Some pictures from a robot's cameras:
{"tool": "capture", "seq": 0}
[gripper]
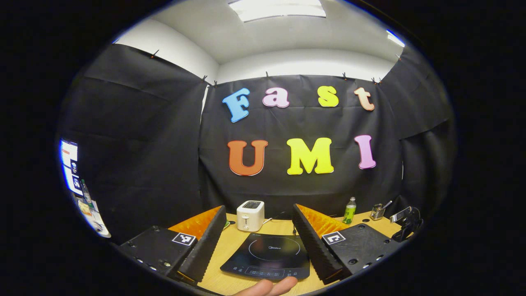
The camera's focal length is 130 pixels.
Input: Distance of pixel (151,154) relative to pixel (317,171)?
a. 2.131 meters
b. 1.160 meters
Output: b. 1.160 meters
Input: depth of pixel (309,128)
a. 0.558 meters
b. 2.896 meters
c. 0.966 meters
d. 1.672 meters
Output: c. 0.966 meters
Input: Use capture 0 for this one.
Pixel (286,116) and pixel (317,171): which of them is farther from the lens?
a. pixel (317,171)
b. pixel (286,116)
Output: b. pixel (286,116)
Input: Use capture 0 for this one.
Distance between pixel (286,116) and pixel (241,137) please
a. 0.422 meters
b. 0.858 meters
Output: a. 0.422 meters
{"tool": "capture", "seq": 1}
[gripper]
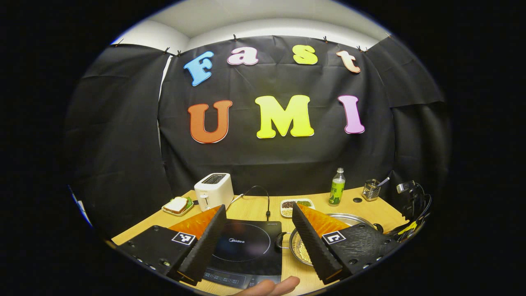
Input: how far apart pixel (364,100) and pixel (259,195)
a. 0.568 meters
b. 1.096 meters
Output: b. 1.096 meters
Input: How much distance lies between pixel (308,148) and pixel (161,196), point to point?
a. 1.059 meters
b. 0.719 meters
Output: a. 1.059 meters
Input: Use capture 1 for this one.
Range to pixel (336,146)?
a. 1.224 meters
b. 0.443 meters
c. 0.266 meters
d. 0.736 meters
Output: d. 0.736 meters
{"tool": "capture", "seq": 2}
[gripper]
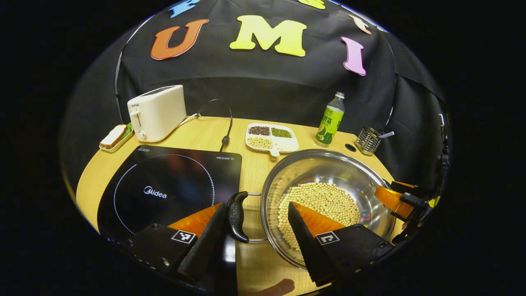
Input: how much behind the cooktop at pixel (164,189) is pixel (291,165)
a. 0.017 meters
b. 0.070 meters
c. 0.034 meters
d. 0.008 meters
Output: b. 0.070 meters
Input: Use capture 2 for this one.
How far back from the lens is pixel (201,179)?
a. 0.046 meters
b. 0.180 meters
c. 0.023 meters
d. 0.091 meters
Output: b. 0.180 meters
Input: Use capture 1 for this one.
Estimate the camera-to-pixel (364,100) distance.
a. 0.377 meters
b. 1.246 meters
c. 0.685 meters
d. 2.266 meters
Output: c. 0.685 meters
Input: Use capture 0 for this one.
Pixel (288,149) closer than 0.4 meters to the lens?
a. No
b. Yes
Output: a. No
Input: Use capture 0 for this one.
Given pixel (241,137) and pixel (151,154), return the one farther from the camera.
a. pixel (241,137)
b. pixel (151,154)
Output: a. pixel (241,137)
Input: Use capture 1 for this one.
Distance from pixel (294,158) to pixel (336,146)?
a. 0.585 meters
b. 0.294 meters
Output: b. 0.294 meters
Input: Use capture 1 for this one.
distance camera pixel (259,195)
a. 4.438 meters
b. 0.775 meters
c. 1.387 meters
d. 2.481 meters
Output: b. 0.775 meters
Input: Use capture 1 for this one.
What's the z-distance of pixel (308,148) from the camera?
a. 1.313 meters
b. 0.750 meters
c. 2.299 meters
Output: b. 0.750 meters
